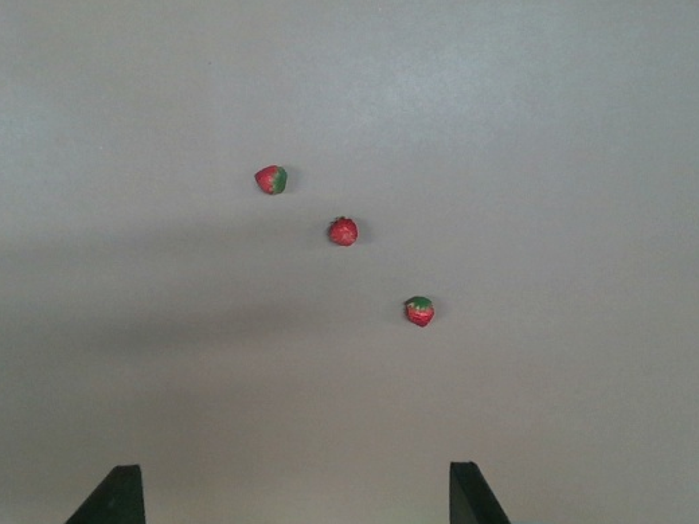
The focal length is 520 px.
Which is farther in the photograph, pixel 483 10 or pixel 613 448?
pixel 613 448

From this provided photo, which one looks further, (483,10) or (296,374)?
(296,374)

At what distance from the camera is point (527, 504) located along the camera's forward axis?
0.710 m

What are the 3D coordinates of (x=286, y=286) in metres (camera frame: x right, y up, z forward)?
(-0.076, -0.031, 0.633)

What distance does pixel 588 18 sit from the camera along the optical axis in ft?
1.870

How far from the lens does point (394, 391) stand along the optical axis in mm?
668

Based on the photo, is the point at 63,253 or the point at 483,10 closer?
the point at 483,10

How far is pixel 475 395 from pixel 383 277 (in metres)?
0.200

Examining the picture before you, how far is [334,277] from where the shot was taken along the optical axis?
0.632 m

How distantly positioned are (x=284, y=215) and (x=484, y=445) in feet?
1.315

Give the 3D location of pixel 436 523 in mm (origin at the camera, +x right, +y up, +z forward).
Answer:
(121, -366, 715)

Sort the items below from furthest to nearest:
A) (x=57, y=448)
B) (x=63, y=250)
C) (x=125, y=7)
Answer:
(x=57, y=448) → (x=63, y=250) → (x=125, y=7)

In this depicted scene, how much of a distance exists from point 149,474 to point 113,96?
1.609 feet

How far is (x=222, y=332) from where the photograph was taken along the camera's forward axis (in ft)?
2.116

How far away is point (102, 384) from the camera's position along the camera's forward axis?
0.658 m

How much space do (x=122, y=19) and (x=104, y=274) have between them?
0.954 ft

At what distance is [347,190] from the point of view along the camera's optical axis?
0.607m

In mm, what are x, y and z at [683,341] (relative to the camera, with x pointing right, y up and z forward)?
(418, -101, 657)

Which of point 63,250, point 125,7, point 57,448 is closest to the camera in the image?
point 125,7

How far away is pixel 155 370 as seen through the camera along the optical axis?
654 mm

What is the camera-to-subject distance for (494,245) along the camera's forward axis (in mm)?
626

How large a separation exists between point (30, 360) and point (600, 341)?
0.726 metres

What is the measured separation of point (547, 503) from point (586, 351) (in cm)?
22.8
